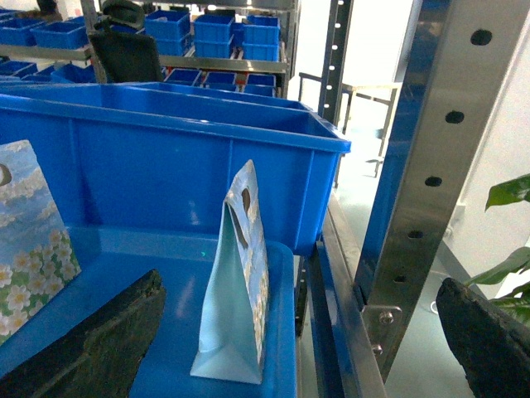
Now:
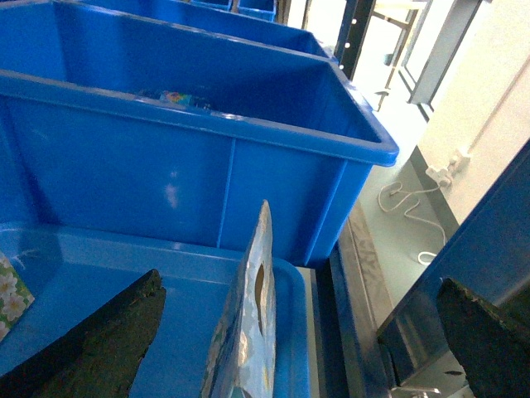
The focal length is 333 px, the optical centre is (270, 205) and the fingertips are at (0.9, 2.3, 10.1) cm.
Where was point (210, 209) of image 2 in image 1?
[217, 201]
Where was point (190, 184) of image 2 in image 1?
[201, 181]
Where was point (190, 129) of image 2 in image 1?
[197, 134]
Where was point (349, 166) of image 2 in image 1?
[317, 156]
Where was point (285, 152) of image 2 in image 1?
[269, 149]
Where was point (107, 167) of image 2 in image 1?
[139, 171]
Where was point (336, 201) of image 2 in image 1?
[312, 186]
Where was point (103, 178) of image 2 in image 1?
[136, 181]
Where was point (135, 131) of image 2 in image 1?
[158, 139]
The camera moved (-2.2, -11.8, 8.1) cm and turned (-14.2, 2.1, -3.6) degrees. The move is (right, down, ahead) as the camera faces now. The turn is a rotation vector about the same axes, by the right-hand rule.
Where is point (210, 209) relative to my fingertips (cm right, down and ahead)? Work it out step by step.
Match in image 1: (217, 201)
Lens distortion: small
Corrected for the turn = (217, 201) rotated by (14.2, -2.1, 3.6) degrees = (205, 112)
Shift in y = 112 - 209 = -97 px
Pixels from centre = 112 - 205 = -93 px
Depth = (focal length × move down - pixels from centre × move ahead) / shift = (333 × (-11.8) - (-93) × 8.1) / (-97) = (-3929.4 - (-753.3)) / (-97) = -3176.1 / (-97) = 32.7 cm
Right of the camera = (x - centre x) × depth / focal length = (210 - 270) × 32.7 / 333 = -5.9 cm
Down from the camera = (y - centre y) × depth / focal length = (209 - 205) × 32.7 / 333 = 0.4 cm
Offset = (right, down, depth) - fingertips = (-5.9, 0.4, 32.7) - (0.9, 2.3, 10.1) = (-6.8, -1.9, 22.6) cm
Would closing now pinch that exact spot? no
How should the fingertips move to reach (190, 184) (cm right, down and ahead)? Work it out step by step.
Match in image 1: (201, 181)
Lens distortion: small
Corrected for the turn = (201, 181) rotated by (14.2, -2.1, 3.6) degrees = (189, 89)
Shift in y = 89 - 184 = -95 px
Pixels from centre = 89 - 205 = -116 px
Depth = (focal length × move down - pixels from centre × move ahead) / shift = (333 × (-11.8) - (-116) × 8.1) / (-95) = (-3929.4 - (-939.6)) / (-95) = -2989.8 / (-95) = 31.5 cm
Right of the camera = (x - centre x) × depth / focal length = (190 - 270) × 31.5 / 333 = -7.6 cm
Down from the camera = (y - centre y) × depth / focal length = (184 - 205) × 31.5 / 333 = -2.0 cm
Offset = (right, down, depth) - fingertips = (-7.6, -2.0, 31.5) - (0.9, 2.3, 10.1) = (-8.5, -4.3, 21.4) cm
Would closing now pinch that exact spot? no
